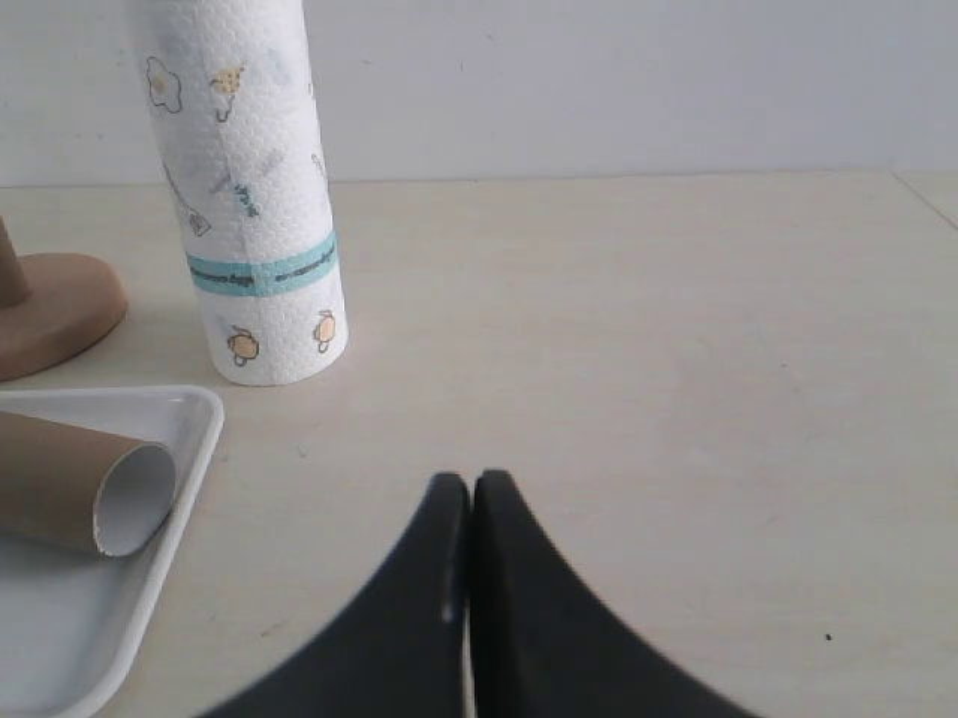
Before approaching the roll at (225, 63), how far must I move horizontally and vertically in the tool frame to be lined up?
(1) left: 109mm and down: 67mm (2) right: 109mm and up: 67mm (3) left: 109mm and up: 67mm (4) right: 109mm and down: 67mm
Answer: 3
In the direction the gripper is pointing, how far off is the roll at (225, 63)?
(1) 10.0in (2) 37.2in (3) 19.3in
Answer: 1
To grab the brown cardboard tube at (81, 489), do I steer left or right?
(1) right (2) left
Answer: 2
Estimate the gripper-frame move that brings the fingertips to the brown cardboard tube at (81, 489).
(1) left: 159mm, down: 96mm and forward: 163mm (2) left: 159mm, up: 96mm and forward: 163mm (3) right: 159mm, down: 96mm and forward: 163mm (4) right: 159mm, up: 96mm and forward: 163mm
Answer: 1
